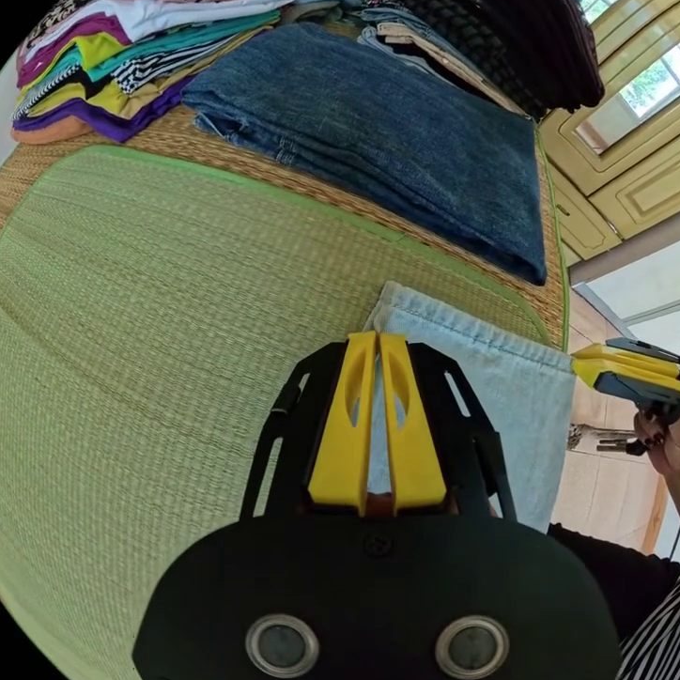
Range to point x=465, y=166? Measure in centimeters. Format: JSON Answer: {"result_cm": 22.6}
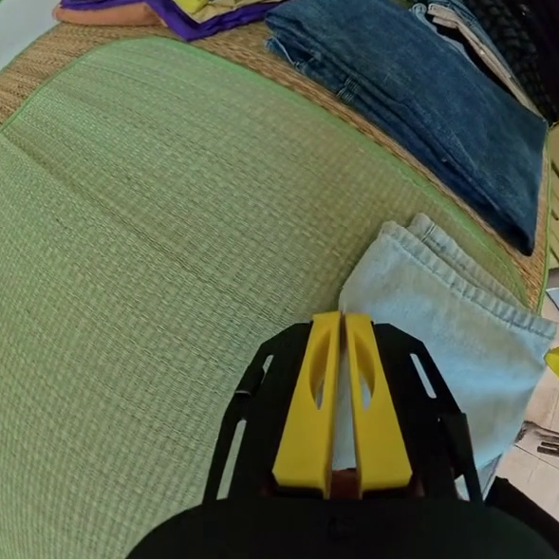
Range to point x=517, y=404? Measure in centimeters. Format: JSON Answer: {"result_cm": 17.9}
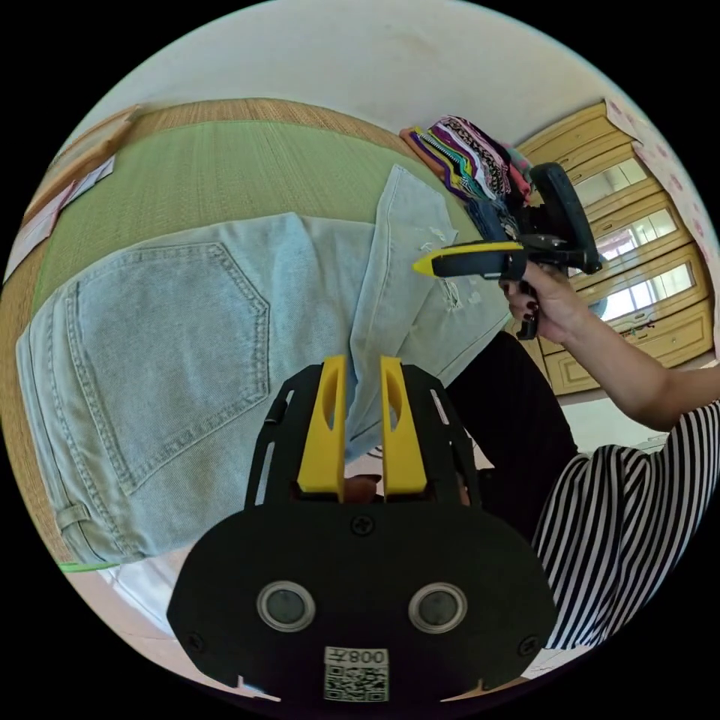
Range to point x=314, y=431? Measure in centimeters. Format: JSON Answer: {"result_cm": 7.9}
